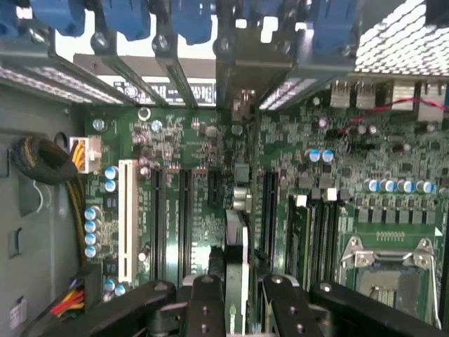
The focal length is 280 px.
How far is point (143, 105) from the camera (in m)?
0.20
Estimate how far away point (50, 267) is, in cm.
17.4
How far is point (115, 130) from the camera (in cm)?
19.9
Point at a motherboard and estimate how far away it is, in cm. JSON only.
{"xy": [340, 192], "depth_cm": 19.8}
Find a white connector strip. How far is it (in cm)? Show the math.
Location: (128, 191)
Edges: (127, 281), (128, 159)
Apparent size = √((128 - 127)² + (281 - 159)²) = 122 px
Physical size ≈ 8.6 cm
Distance from the camera = focal length · physical size / apparent size = 280 · 8.6 / 122 = 19.7 cm
